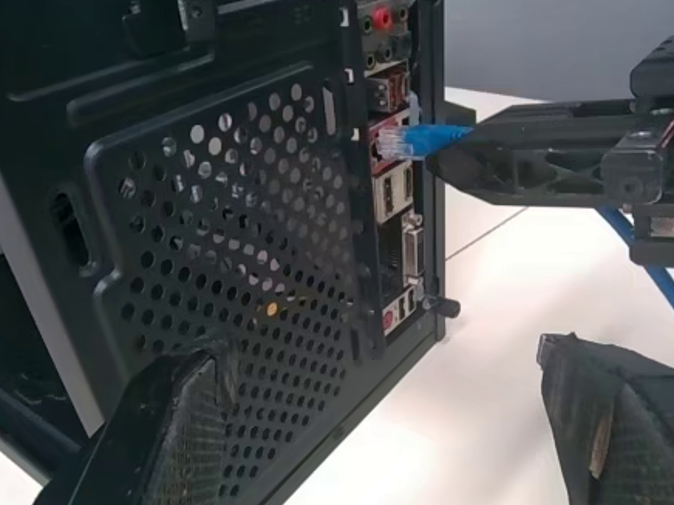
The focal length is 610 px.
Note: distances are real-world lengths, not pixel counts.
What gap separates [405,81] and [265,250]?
0.093 metres

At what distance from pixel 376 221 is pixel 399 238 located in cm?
2.4

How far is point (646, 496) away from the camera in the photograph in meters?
0.068

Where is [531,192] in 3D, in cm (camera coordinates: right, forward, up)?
(6.0, 19.1, 1.9)

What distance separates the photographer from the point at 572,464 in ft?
0.292

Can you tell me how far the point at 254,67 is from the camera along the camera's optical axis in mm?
176

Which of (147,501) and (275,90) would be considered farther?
(275,90)

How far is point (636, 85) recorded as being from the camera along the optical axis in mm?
163

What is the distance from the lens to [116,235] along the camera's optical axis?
0.495ft

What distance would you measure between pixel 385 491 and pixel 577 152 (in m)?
0.148

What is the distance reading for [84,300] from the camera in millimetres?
148

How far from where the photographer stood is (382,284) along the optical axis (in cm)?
26.0

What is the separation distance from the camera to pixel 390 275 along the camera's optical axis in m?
0.265

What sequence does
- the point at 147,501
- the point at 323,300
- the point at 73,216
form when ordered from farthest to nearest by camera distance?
the point at 323,300
the point at 73,216
the point at 147,501

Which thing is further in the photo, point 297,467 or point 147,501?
point 297,467

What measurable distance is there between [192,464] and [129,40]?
10.4 cm

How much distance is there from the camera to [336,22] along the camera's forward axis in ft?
0.658

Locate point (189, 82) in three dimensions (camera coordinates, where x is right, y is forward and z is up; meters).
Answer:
(-0.038, 0.159, 0.043)

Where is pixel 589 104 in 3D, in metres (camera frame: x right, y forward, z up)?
(0.077, 0.187, 0.045)

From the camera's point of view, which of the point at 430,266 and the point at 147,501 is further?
the point at 430,266

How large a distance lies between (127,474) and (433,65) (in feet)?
0.731

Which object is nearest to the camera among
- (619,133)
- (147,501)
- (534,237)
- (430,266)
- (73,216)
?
(147,501)

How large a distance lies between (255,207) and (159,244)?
0.037 m
